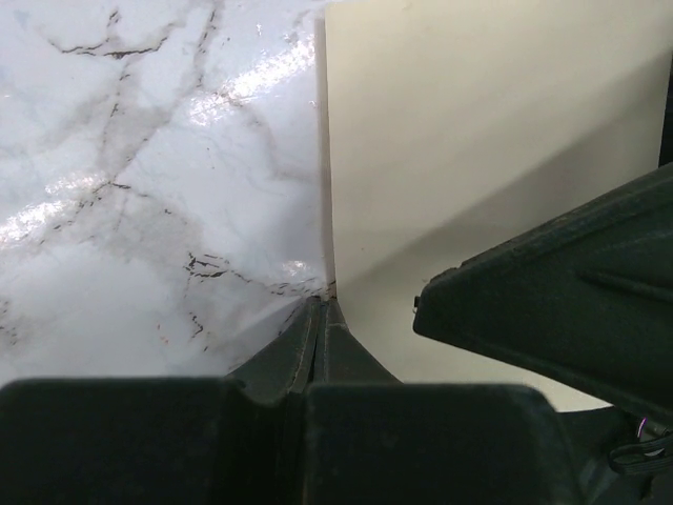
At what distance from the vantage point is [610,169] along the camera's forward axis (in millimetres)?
138

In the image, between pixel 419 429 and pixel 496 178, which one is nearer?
pixel 419 429

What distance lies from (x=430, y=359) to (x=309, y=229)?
6.7 cm

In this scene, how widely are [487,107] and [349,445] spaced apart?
13.5cm

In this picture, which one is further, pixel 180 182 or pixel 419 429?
pixel 180 182

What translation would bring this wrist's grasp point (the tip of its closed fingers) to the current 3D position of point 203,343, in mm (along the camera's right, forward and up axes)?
(-40, -9, -11)

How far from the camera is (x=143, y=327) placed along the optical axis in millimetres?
133

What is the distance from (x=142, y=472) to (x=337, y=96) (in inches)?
5.31

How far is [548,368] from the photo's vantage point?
0.086m

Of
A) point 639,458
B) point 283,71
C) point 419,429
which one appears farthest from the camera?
point 639,458

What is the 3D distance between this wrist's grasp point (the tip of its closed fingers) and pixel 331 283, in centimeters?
1.1

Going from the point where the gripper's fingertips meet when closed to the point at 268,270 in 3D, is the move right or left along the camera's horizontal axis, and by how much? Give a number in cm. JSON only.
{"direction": "left", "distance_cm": 1.8}

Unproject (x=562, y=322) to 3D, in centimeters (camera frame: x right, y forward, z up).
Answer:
(4.6, 8.4, -1.3)

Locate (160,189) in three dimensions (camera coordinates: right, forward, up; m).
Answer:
(-0.056, 0.129, 0.021)

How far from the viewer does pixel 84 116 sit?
11.9cm

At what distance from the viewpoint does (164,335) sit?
135 millimetres

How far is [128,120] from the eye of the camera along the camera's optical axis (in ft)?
0.404

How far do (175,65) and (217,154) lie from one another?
29 millimetres

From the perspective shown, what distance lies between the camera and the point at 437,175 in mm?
143

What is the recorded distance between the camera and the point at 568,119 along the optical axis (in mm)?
135

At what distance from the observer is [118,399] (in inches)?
1.29

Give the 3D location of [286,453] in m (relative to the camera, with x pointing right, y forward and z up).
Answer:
(-0.007, 0.053, -0.026)

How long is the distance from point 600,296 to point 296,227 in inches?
3.77

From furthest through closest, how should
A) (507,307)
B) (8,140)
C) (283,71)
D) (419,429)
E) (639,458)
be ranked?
(639,458) → (283,71) → (8,140) → (507,307) → (419,429)

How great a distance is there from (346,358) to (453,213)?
7.8 centimetres

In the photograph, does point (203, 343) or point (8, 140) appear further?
point (203, 343)

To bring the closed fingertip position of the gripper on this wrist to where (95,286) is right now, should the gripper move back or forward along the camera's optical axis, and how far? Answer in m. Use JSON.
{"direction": "back", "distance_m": 0.023}
